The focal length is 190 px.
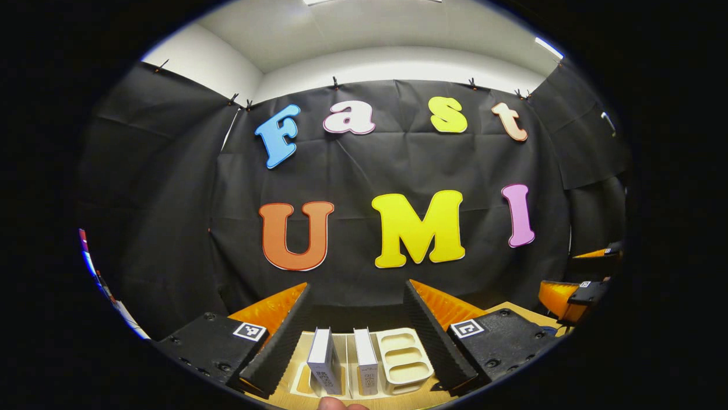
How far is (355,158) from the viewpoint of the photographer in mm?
687

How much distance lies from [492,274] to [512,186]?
1.369 feet

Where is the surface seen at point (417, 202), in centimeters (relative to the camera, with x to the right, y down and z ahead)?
(19.4, -1.0, 65.0)

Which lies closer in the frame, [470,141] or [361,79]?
[470,141]

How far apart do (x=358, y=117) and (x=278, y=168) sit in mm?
423

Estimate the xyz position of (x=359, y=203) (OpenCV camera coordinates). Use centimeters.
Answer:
(-1.5, -0.5, 66.1)

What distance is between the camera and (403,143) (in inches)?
27.46

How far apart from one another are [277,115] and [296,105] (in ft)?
0.37

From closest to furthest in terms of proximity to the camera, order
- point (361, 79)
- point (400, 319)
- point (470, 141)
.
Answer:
point (400, 319) → point (470, 141) → point (361, 79)

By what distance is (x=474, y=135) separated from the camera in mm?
684

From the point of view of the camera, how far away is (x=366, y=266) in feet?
2.03

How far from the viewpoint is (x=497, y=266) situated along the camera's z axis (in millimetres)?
562

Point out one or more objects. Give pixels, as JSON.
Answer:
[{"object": "bookshelf", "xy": [404, 358]}]

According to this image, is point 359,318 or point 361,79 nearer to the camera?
point 359,318

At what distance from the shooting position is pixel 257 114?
0.77 meters

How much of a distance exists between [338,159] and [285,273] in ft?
1.78

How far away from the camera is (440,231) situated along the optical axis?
618 mm

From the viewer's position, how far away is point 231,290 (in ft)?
1.94
